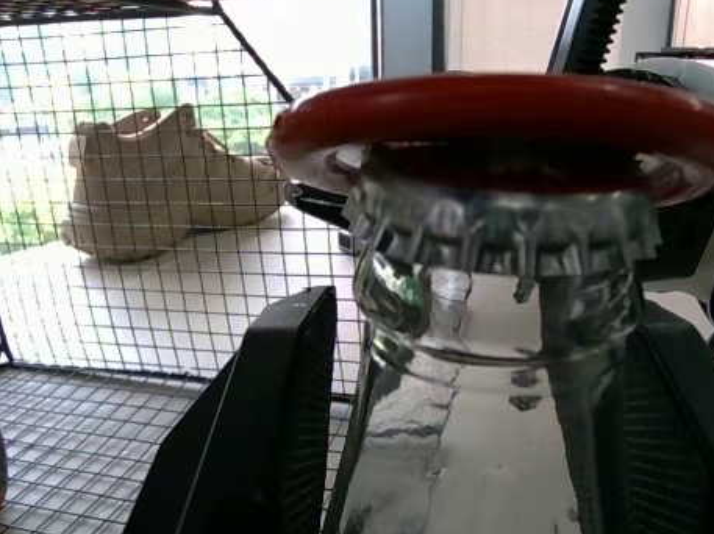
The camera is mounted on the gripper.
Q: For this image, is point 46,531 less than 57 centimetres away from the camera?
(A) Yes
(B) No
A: A
